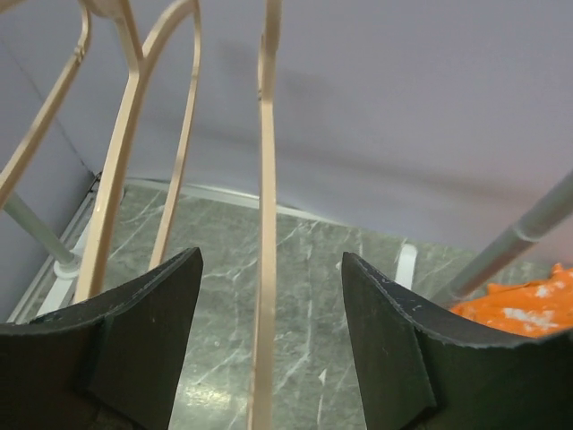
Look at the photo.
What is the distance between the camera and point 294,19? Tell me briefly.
Roughly 0.423 m from the viewpoint.
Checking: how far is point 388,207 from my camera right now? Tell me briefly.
Somewhere near 0.657 m.
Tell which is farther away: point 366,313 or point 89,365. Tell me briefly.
I think point 366,313.
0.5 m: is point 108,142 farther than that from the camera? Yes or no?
yes
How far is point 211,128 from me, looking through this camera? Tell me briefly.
Somewhere near 0.609 m.
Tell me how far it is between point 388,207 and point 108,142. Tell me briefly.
Around 0.552 m, point to point.
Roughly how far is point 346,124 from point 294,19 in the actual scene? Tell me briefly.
The distance is about 0.169 m.
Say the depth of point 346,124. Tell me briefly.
0.533 m, roughly.
